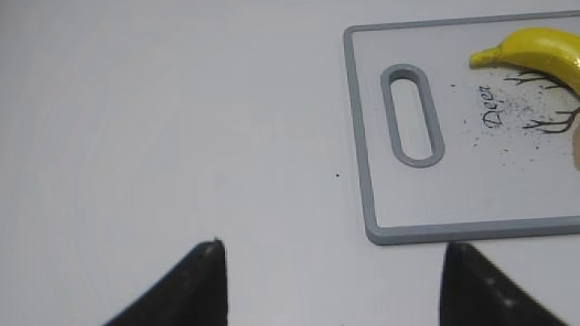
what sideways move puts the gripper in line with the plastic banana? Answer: right: 18.2 cm
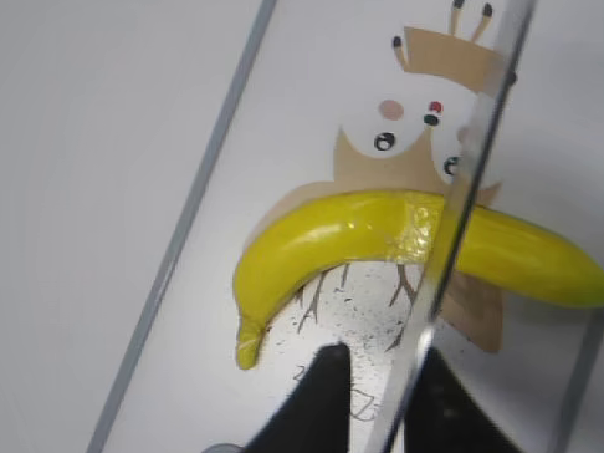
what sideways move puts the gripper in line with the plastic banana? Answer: left: 2.1 cm
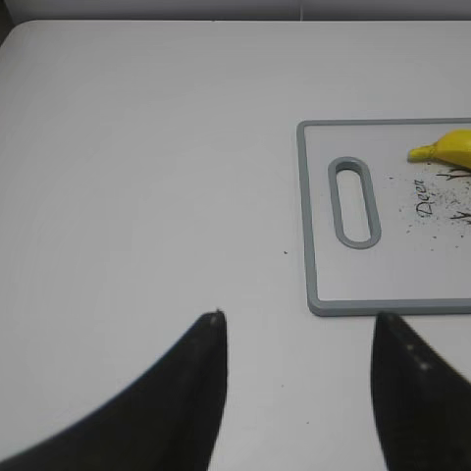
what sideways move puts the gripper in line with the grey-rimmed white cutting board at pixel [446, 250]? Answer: right: 12.6 cm
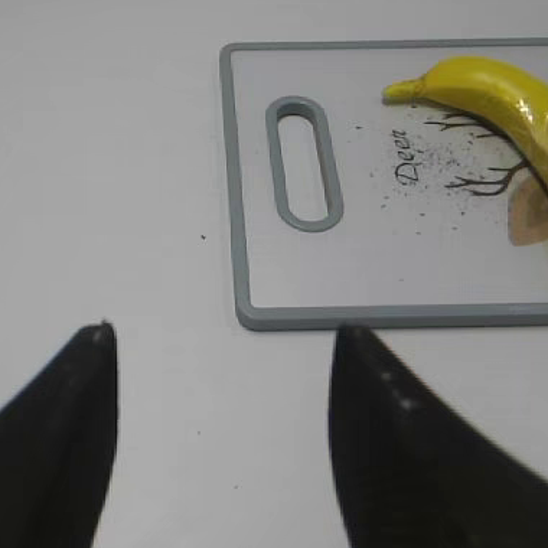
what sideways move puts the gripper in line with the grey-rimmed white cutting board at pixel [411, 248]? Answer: right: 10.8 cm
